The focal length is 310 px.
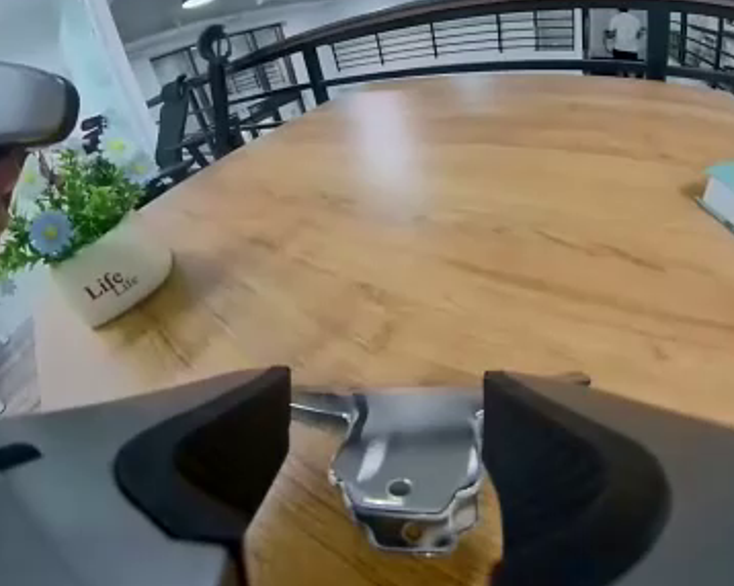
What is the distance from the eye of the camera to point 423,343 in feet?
0.626

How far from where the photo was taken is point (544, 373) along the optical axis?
0.158 m

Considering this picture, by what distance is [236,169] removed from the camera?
50.0 cm

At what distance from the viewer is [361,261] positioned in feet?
0.836

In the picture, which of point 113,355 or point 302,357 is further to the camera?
point 113,355

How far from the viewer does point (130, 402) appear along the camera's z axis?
0.061 m

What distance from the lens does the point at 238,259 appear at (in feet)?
0.973

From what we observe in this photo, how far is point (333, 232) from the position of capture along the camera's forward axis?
293 millimetres

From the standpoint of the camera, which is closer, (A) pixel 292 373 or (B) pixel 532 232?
(A) pixel 292 373

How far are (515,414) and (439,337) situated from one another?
11.5 centimetres

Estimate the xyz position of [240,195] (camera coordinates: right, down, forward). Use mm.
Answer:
(-182, -134, 407)

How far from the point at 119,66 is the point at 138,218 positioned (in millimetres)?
2918

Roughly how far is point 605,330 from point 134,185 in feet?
1.279

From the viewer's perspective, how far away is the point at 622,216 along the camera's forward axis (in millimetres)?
213

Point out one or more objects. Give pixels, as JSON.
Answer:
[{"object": "bracket", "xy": [411, 464]}]

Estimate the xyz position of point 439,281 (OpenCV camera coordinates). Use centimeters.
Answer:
(5.2, -0.7, 22.0)

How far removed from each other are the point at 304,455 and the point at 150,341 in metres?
0.177

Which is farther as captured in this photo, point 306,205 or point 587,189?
point 306,205
